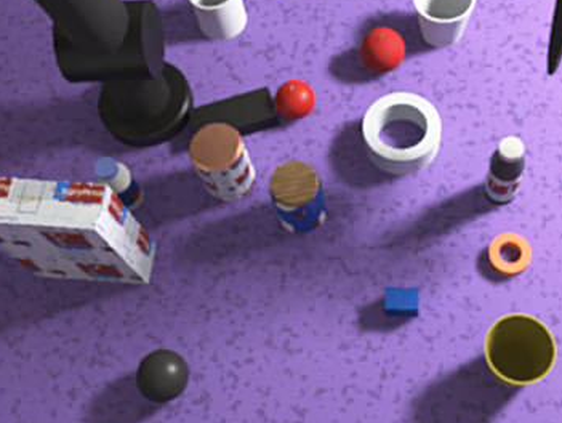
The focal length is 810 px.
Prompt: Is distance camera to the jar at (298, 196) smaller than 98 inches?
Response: Yes.

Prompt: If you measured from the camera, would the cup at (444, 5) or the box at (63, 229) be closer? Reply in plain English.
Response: The box is closer to the camera.

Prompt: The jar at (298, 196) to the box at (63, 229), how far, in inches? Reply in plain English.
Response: It's about 11.5 inches.

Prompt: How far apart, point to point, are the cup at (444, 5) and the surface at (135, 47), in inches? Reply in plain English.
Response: Straight line: 19.7 inches.

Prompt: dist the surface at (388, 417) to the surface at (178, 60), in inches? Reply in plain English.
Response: About 25.2 inches apart.

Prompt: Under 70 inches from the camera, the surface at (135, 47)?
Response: Yes.

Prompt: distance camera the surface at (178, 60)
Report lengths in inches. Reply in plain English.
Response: The surface at (178, 60) sits about 51.1 inches away.

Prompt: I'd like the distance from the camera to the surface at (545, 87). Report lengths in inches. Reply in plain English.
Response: The depth is 46.9 inches.

